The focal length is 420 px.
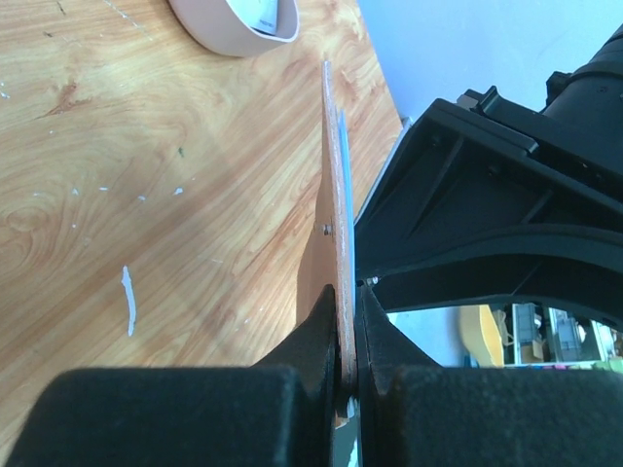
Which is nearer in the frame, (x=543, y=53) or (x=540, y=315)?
(x=543, y=53)

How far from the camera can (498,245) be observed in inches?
5.59

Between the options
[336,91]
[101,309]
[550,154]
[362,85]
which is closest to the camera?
[550,154]

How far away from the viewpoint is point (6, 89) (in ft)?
0.620

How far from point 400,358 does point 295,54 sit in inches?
15.22

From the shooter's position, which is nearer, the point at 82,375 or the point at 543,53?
the point at 82,375

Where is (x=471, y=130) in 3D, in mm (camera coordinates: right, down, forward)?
(60, -38, 152)

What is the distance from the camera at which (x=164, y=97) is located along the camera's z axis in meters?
0.262

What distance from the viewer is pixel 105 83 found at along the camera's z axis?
0.230 metres

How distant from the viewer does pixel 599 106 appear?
5.96 inches

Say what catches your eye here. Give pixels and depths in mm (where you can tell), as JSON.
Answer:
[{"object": "tan cover", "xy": [330, 224]}, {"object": "oval pinkish tray", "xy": [235, 24], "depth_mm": 272}]

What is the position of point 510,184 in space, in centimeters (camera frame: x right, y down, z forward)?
(7.5, -1.8, 15.1)

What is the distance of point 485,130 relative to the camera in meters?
0.150

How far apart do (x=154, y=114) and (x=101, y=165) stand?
5.1 centimetres

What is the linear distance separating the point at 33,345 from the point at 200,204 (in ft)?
0.387

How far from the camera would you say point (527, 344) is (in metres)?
4.075

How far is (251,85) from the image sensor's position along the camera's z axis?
13.38 inches

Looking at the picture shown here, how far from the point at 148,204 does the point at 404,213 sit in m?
0.143
